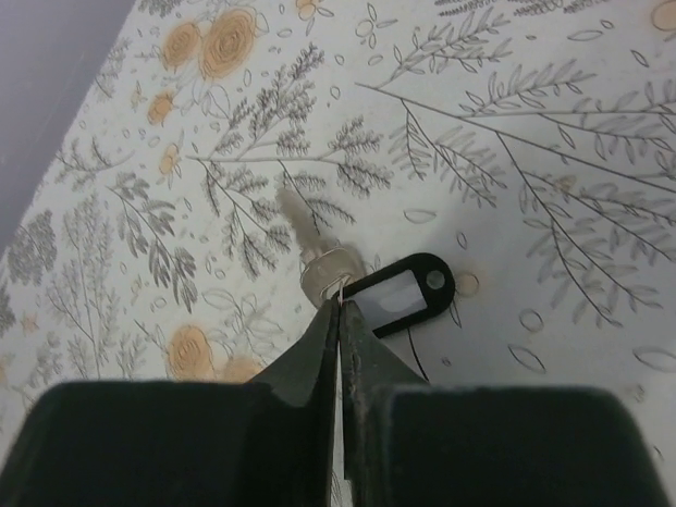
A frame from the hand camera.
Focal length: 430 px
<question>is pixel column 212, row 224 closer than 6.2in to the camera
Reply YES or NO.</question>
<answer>NO</answer>
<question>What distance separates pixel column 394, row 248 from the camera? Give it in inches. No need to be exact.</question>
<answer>roughly 6in</answer>
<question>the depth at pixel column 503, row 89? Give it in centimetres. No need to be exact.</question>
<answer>roughly 14cm</answer>
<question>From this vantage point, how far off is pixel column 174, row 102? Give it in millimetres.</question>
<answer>roughly 238mm</answer>
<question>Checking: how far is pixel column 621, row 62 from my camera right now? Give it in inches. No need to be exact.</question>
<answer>roughly 5in</answer>
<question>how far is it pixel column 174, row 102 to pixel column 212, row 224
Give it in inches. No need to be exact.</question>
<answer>roughly 3in</answer>
